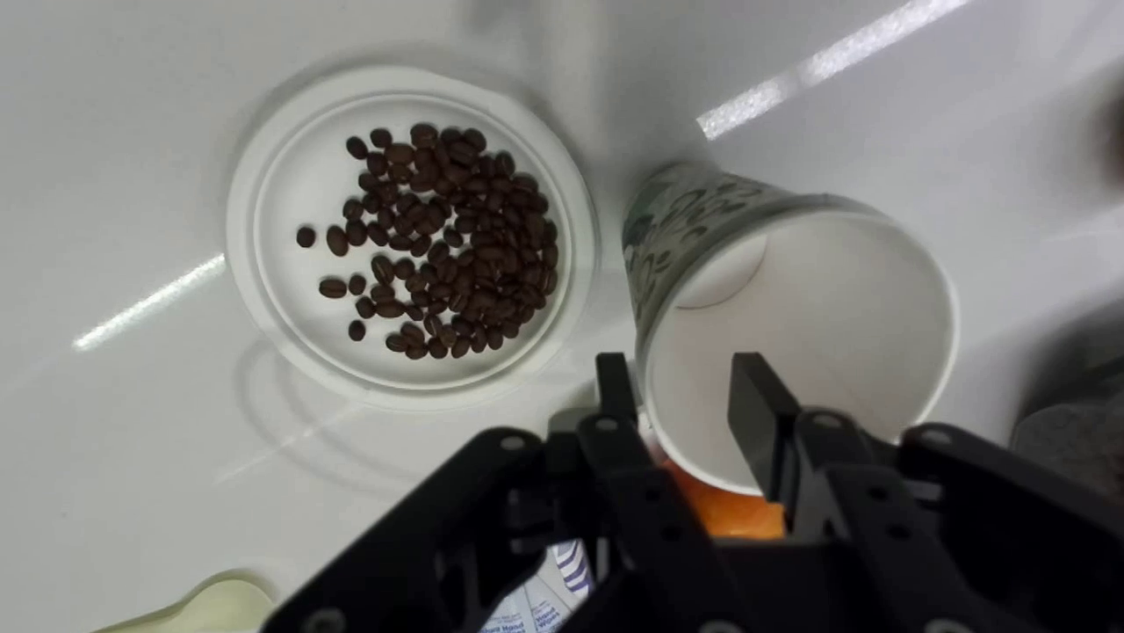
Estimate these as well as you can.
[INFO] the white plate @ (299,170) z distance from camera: 25.6 cm.
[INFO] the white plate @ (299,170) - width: 14.9 cm.
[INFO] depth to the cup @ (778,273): 25.7 cm.
